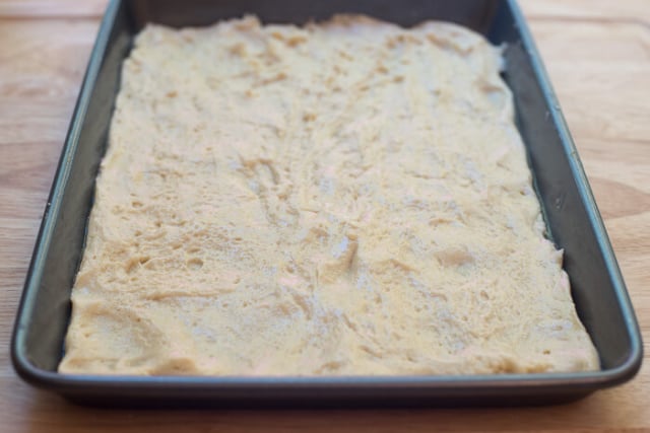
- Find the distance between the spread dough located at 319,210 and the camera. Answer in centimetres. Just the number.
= 45.7
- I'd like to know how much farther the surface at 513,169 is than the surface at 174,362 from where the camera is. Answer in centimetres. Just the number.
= 8.9
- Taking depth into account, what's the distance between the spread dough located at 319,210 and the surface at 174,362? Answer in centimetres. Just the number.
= 10.7
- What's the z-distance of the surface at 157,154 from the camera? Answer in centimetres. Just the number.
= 48.6
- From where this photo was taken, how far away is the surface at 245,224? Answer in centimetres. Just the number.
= 45.2
